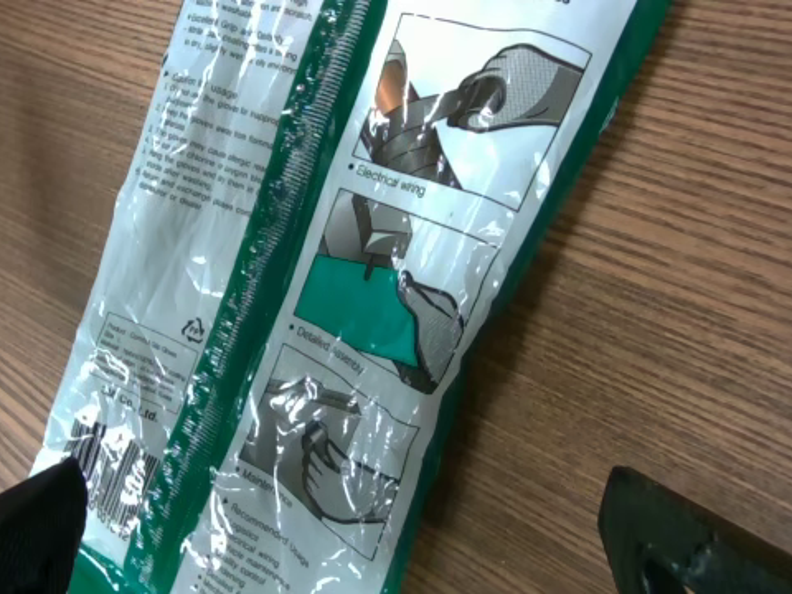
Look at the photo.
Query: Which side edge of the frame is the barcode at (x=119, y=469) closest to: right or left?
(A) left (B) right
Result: A
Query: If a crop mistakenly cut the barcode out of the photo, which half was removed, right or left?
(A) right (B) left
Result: B
